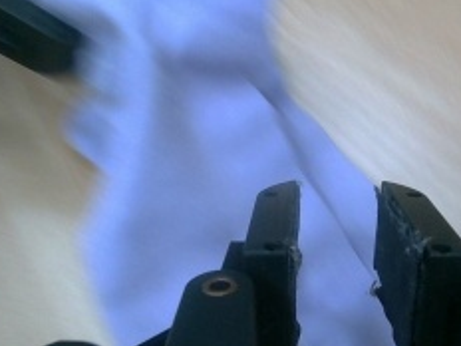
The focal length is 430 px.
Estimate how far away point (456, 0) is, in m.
0.211
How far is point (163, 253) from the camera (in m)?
0.169
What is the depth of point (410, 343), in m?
0.080
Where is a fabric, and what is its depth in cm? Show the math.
Pixel: (195, 134)
Edge pixels: (88, 223), (352, 165)
Size in the image = sqrt((352 - 88)^2 + (223 - 165)^2) = 270 px
Real size: about 11.3 cm
Distance from the camera = focal length * real size / size in the image = 430 * 11.3 / 270 = 18.0 cm
